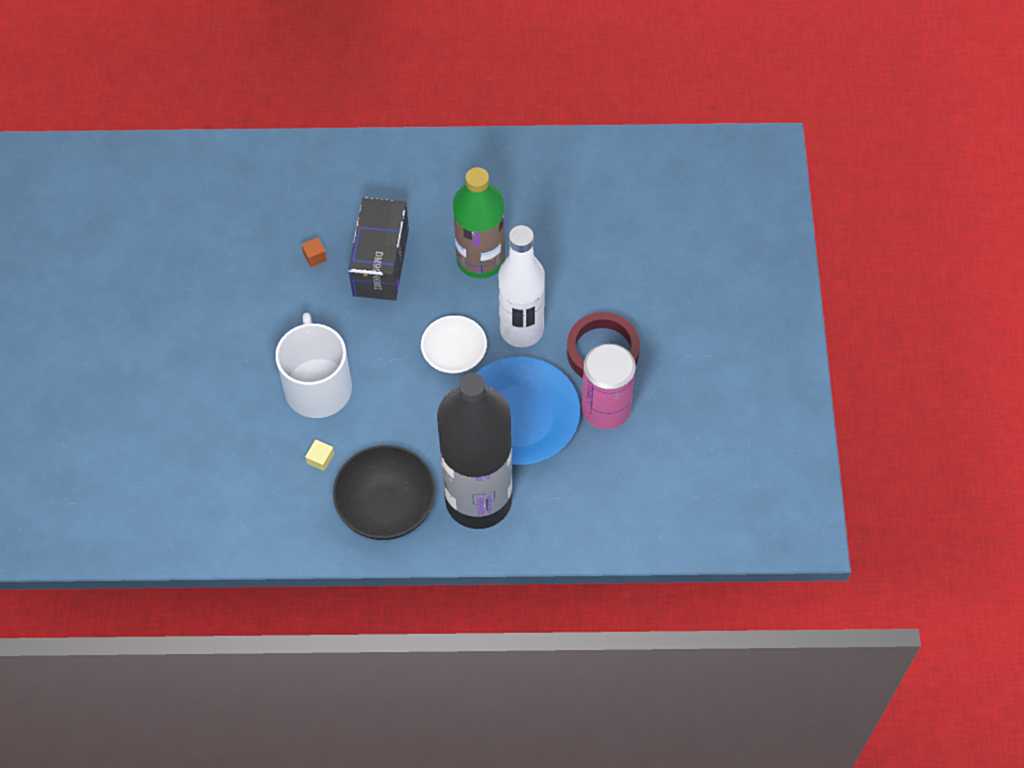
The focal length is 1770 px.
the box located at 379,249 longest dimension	0.4 feet
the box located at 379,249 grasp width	0.2 feet
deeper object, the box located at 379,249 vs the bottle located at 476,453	the box
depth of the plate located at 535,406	7.8 feet
